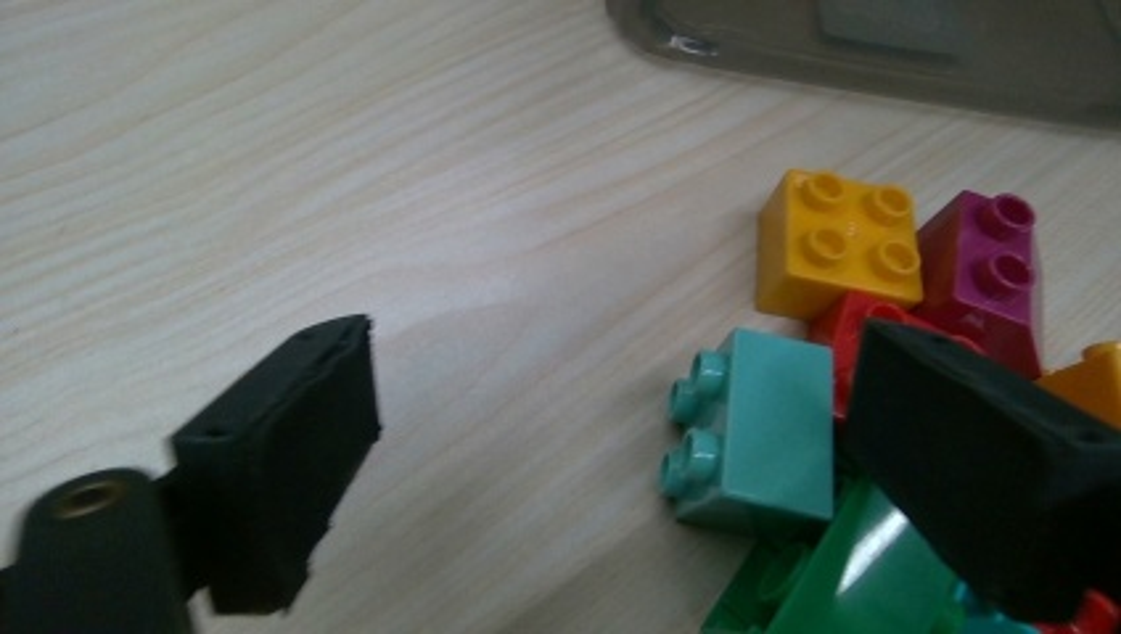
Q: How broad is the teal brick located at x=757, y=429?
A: 26 millimeters
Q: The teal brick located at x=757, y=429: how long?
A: 39 millimeters
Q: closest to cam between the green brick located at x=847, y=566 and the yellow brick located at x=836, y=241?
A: the green brick
